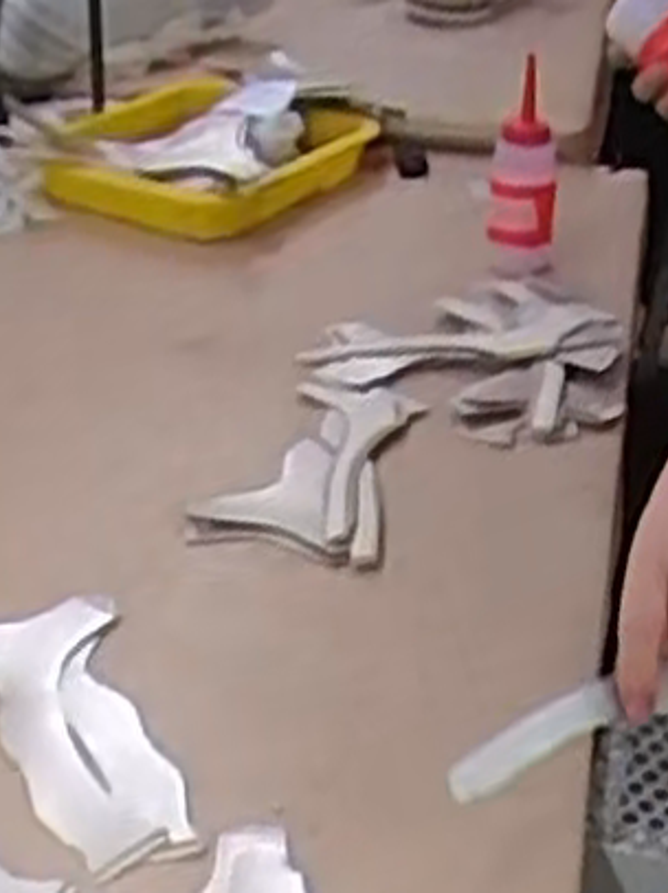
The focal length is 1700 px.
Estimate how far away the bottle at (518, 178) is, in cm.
120.7
